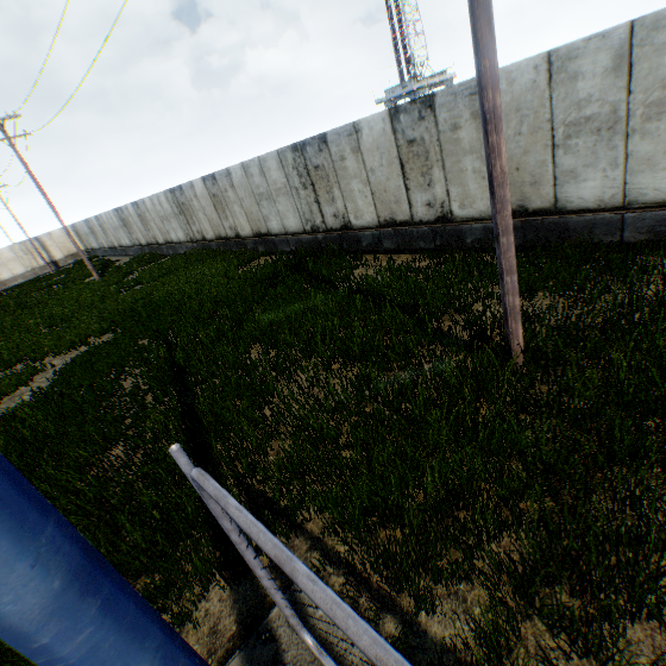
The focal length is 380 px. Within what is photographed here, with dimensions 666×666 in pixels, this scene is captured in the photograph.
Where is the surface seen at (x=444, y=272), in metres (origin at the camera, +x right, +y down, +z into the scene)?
(2.55, -1.37, 8.67)

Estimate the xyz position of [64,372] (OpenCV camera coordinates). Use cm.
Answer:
(-767, 114, 1107)

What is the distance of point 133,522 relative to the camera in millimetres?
4947

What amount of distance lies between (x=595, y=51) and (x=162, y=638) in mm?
9139

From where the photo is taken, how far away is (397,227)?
11.1m

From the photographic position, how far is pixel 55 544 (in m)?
1.16

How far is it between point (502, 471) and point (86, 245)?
4898 cm

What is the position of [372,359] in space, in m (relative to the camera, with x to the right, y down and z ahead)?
(0.68, 0.45, 6.43)

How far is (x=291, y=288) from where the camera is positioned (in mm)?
11494

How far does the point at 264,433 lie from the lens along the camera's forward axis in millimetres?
5639

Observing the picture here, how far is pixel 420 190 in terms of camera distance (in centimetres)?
999

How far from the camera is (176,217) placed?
21632 mm

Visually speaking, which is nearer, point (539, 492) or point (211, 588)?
point (539, 492)

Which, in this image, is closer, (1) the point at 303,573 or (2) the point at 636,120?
(1) the point at 303,573

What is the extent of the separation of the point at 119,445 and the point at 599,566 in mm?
6624

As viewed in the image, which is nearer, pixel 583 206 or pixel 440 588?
pixel 440 588

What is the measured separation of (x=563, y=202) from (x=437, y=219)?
305 centimetres

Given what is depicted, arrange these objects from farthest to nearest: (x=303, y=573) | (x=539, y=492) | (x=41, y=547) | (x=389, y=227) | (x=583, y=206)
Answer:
1. (x=389, y=227)
2. (x=583, y=206)
3. (x=539, y=492)
4. (x=303, y=573)
5. (x=41, y=547)

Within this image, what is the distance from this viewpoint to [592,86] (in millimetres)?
6567

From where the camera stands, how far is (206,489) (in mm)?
1906

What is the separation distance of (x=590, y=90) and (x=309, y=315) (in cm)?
657

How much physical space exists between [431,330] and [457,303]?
164cm

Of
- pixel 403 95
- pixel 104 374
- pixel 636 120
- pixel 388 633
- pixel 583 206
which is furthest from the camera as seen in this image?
pixel 403 95
